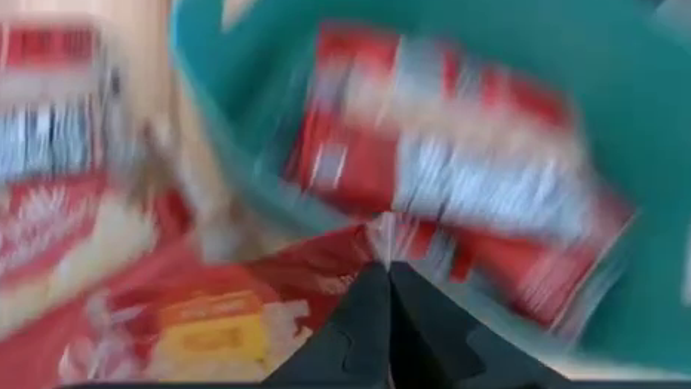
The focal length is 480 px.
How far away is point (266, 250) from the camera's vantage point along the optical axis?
0.869 ft

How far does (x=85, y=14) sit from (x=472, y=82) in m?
0.25

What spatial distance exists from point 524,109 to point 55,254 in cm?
23.9

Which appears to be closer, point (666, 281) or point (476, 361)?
point (476, 361)

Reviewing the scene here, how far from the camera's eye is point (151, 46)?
307 millimetres

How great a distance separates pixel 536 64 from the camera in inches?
11.95

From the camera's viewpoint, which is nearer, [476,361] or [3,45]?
[476,361]

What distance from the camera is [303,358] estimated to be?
0.208 feet

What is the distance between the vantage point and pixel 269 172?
275 mm

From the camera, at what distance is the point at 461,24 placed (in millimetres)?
303

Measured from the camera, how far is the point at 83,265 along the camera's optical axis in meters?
0.23

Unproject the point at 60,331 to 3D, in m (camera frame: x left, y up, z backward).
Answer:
(0.128, -0.061, -0.213)

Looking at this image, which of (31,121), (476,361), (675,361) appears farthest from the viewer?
(31,121)

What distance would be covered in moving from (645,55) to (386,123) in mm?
163

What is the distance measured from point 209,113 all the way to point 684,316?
0.23 m

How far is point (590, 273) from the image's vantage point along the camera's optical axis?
0.24 metres

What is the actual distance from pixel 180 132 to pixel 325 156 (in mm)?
115

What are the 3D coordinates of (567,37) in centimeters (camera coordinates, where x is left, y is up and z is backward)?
(-13.1, 9.3, -28.2)

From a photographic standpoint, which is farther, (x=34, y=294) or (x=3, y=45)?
(x=3, y=45)

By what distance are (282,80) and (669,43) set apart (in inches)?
8.76

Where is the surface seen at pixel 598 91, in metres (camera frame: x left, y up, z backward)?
(-0.158, 0.064, -0.298)

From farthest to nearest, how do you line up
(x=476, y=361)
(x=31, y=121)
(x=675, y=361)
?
(x=31, y=121), (x=675, y=361), (x=476, y=361)

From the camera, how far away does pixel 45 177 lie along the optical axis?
0.23 metres
